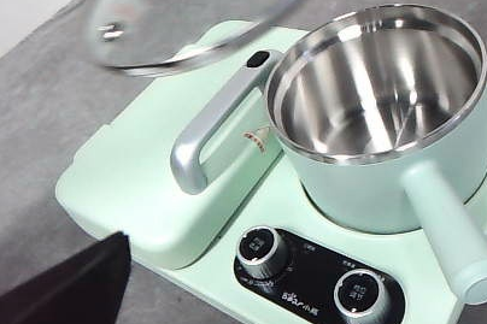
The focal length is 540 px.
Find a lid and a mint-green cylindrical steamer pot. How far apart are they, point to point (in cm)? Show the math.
Lid: pixel (136, 10), depth ≈ 32.3 cm
Mint-green cylindrical steamer pot: pixel (377, 98), depth ≈ 44.1 cm
Gap across the image ≈ 16.3 cm
Depth gap = 44.1 - 32.3 = 11.8 cm
Distance = sqrt(gap across the image^2 + depth gap^2) = sqrt(16.3^2 + 11.8^2) = 20.1 cm
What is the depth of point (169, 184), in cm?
43.2
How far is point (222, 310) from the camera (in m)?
0.402
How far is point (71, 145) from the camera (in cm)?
65.6
